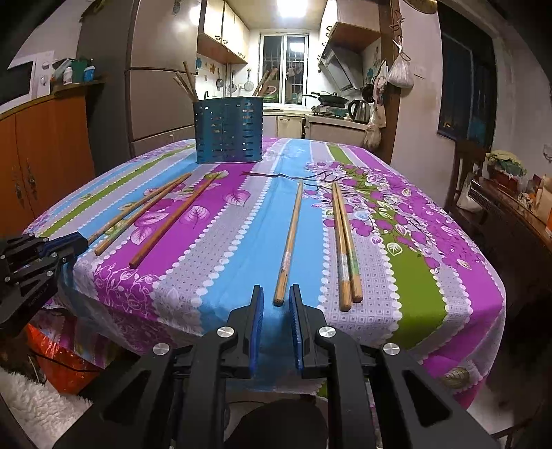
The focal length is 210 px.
Depth comparison of the spot at pixel 372,101 and the single pale chopstick seen at 289,241: the farther is the spot at pixel 372,101.
The z-distance from the camera to the spot at pixel 403,107 is 103.2 centimetres.
Of the spot at pixel 391,116 and the spot at pixel 204,307, the shallower in depth is the spot at pixel 204,307.
The spot at pixel 423,289 sits 13.6 centimetres from the camera.
A straight line from the spot at pixel 372,101 to the single pale chopstick seen at 289,241 would be 154.5 centimetres long.
